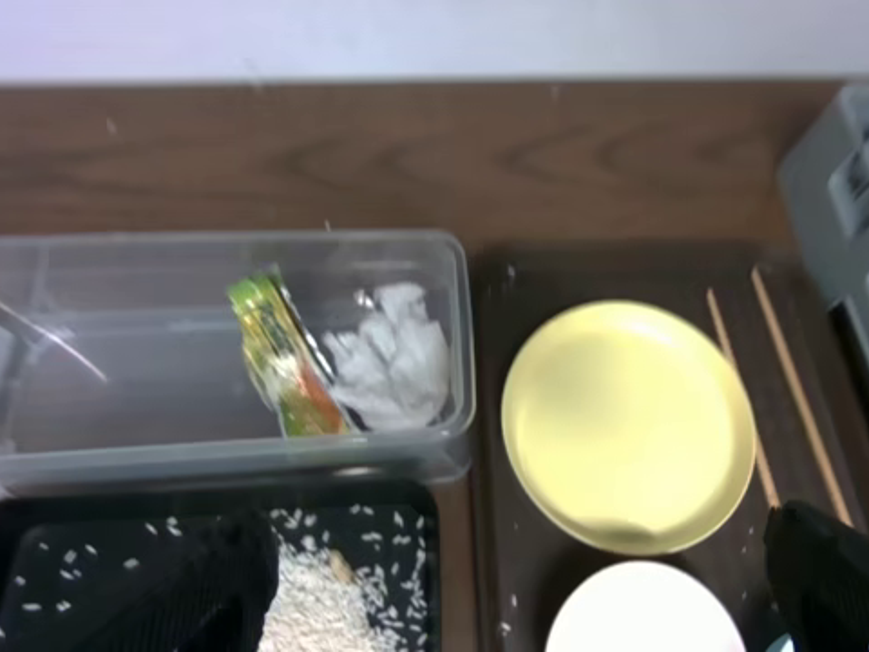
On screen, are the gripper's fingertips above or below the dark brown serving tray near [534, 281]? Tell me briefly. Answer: The gripper's fingertips appear below the dark brown serving tray near [534, 281] in the image.
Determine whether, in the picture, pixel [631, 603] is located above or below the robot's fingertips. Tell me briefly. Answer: In the picture, pixel [631, 603] is below the robot's fingertips.
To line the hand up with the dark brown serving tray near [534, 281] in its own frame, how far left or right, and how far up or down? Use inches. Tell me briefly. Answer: Go 0.6 inches to the right and 4.1 inches down.
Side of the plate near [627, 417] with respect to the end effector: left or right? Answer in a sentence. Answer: Relative to the end effector, the plate near [627, 417] falls on the right.
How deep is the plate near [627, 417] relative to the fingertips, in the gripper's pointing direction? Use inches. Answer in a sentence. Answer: Measured along the approach axis, the fingertips are short of the plate near [627, 417] by 11.5 inches.
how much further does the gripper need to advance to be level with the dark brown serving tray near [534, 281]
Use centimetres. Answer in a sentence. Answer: The forward offset of the dark brown serving tray near [534, 281] from the gripper's fingertips along the tool axis is 37.4 centimetres.
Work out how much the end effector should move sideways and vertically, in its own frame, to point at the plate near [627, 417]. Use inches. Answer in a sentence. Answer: Move the gripper 3.2 inches to the right and 7.1 inches down.
